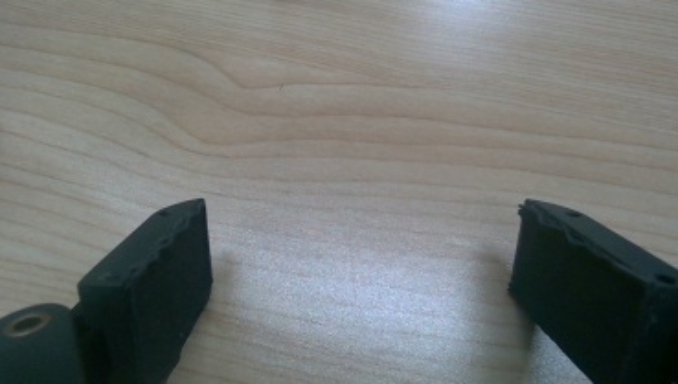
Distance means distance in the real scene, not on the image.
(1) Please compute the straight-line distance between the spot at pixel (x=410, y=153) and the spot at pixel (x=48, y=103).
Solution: 12.3 centimeters
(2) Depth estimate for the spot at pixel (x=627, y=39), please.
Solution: 15.4 centimeters
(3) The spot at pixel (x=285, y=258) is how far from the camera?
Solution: 11.1 centimeters
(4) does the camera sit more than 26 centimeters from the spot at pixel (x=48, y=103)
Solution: no
